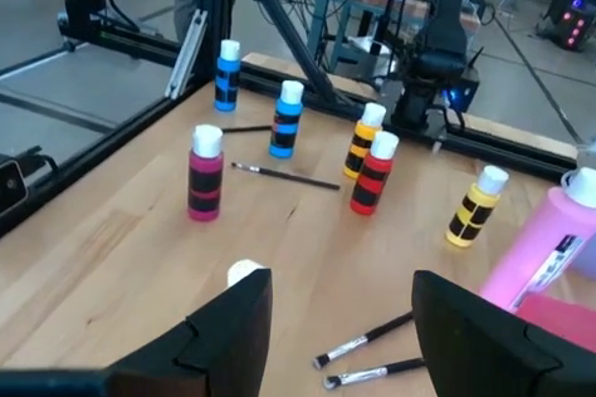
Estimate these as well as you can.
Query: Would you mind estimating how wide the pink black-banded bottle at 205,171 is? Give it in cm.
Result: I'd estimate 3.1 cm.
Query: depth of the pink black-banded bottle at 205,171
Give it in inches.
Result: 15.5 in or so.
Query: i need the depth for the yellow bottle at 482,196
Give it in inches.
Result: 17.5 in from the camera.
